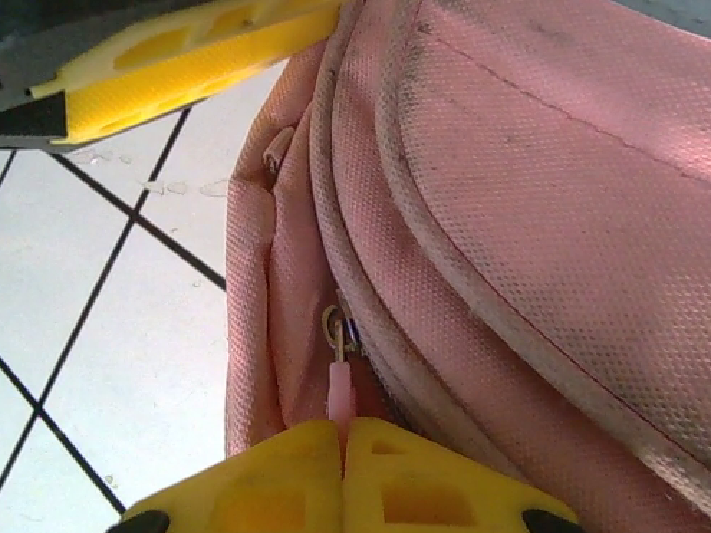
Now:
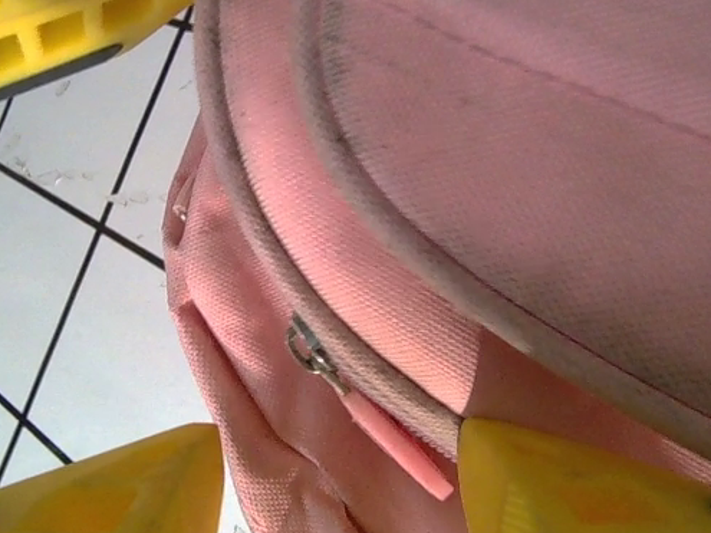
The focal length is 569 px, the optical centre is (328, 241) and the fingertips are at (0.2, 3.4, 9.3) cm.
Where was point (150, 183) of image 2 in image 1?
[189, 174]
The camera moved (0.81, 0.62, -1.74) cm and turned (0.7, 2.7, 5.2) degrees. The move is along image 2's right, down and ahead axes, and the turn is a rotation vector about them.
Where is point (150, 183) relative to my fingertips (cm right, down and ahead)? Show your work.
In image 1: (189, 174)
Lens distortion: small
Corrected for the turn = (189, 174) rotated by (-0.7, -2.7, -5.2) degrees = (155, 194)
Disparity in y = 194 - 183 = 11 px
Pixels from centre = 194 - 241 = -47 px
Depth = (focal length × move down - pixels from centre × move ahead) / disparity = (569 × 0.62 - (-47) × (-1.74)) / 11 = (352.78 - 81.78) / 11 = 271 / 11 = 24.6 cm
Right of the camera = (x - centre x) × depth / focal length = (150 - 328) × 24.6 / 569 = -7.7 cm
Down from the camera = (y - centre y) × depth / focal length = (183 - 241) × 24.6 / 569 = -2.5 cm
Offset = (right, down, depth) - fingertips = (-7.7, -2.5, 24.6) - (0.2, 3.4, 9.3) = (-7.9, -5.9, 15.3) cm
Would the fingertips close on that exact spot? no
